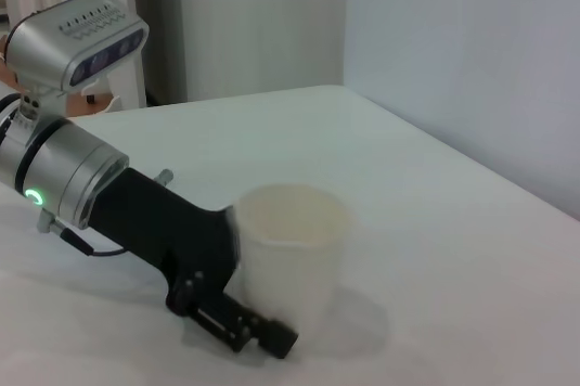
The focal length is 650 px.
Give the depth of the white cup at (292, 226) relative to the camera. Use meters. Looks like 0.400 m.
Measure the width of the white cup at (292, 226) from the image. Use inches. Around 2.3 in across.
